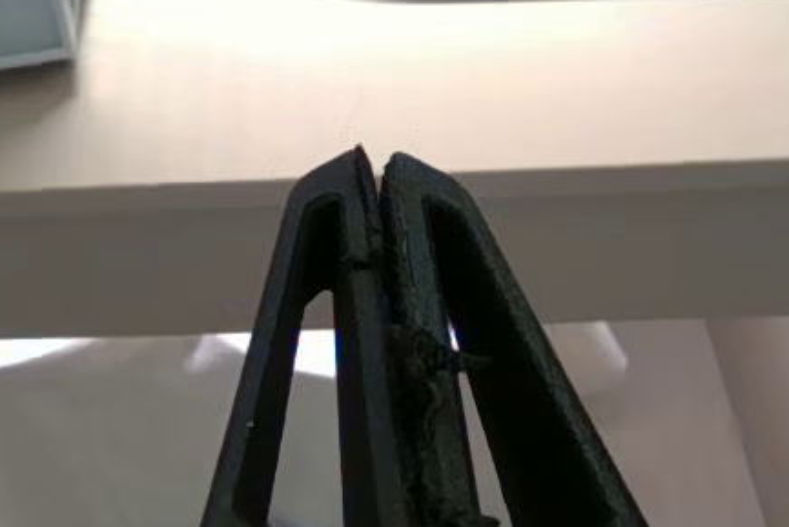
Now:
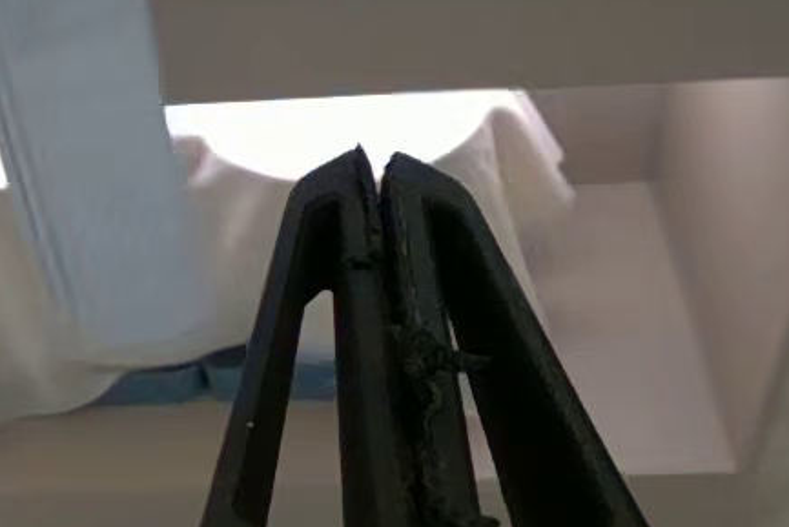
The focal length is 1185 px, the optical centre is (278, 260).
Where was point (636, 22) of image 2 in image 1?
[746, 258]
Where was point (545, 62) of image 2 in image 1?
[628, 301]
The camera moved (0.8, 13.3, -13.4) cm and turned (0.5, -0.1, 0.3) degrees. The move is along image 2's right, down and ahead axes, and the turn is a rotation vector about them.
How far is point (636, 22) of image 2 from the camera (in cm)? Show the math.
Match in image 1: (746, 258)
Lens distortion: small
Corrected for the turn = (746, 258) rotated by (-0.5, 0.1, -0.3) degrees = (748, 266)
Disparity in y = 266 - 22 = 244 px
Pixels from centre = 266 - 260 = 6 px
Depth = (focal length · move down - pixels from centre · move ahead) / disparity = (1185 · 13.3 - 6 · (-13.4)) / 244 = (15760.5 - (-80.4)) / 244 = 15840.9 / 244 = 64.9 cm
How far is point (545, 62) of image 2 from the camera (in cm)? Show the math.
Match in image 1: (628, 301)
Lens distortion: small
Corrected for the turn = (628, 301) rotated by (-0.5, 0.1, -0.3) degrees = (631, 310)
Disparity in y = 310 - 62 = 248 px
Pixels from centre = 310 - 260 = 50 px
Depth = (focal length · move down - pixels from centre · move ahead) / disparity = (1185 · 13.3 - 50 · (-13.4)) / 248 = (15760.5 - (-670)) / 248 = 16430.5 / 248 = 66.3 cm
